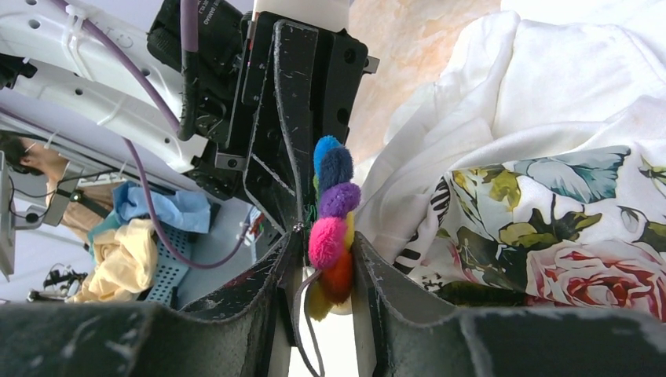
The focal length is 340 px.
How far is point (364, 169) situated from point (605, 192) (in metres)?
0.27

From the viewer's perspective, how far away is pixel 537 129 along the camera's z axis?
0.591 ft

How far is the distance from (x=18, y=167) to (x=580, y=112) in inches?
37.70

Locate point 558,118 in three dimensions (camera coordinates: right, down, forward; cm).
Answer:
(14.6, -4.6, 21.7)

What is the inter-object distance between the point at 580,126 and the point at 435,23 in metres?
0.29

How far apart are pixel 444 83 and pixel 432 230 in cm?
17.1

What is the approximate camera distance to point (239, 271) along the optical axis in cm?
55.2

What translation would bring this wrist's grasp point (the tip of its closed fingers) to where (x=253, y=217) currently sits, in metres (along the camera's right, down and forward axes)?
(-0.139, 0.026, 0.460)

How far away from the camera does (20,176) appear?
722 millimetres

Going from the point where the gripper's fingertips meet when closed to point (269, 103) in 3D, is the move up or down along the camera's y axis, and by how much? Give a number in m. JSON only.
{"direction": "up", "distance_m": 0.068}

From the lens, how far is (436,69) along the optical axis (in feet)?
1.21

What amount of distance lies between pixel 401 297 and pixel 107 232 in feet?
2.84

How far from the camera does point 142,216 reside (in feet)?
2.50

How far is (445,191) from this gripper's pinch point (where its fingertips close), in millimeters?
64

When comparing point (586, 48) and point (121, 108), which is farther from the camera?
point (121, 108)

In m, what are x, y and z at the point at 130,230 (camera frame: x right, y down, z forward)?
(-0.428, 0.084, 0.713)

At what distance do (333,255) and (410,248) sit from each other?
2.68 inches

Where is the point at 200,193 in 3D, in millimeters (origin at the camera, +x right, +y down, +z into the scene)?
(-319, 6, 815)

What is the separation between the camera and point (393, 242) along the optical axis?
0.18 m

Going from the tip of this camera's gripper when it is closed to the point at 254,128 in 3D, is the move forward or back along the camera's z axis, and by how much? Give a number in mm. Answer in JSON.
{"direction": "forward", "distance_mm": 46}

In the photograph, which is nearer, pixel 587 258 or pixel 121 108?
pixel 587 258

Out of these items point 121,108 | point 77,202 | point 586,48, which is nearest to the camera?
point 586,48

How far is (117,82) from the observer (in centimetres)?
31.8

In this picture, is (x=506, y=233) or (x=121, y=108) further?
(x=121, y=108)

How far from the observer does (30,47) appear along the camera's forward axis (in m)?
0.29

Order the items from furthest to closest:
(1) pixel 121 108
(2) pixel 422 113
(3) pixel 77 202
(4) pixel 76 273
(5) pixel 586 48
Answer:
(4) pixel 76 273 → (3) pixel 77 202 → (1) pixel 121 108 → (2) pixel 422 113 → (5) pixel 586 48

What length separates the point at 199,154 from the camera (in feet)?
1.50
